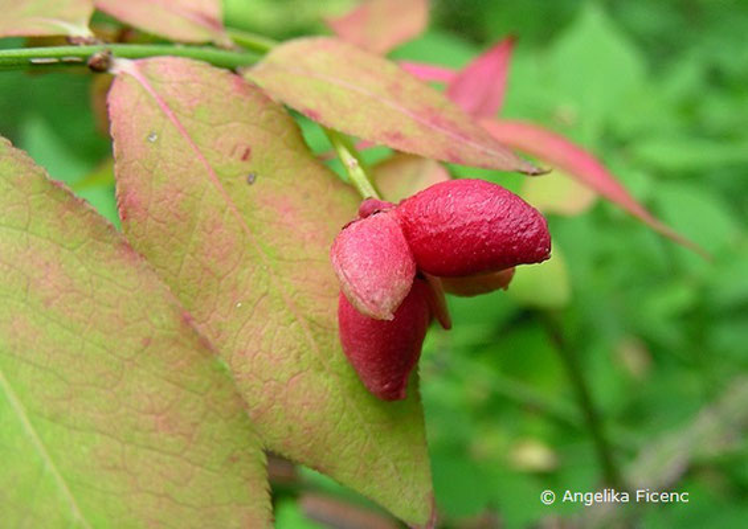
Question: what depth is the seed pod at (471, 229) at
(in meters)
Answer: It's roughly 0.080 m from the lens.

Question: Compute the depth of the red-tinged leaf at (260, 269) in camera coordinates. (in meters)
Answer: Looks like 0.086 m.

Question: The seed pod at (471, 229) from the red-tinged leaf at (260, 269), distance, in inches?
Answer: ~0.6 in

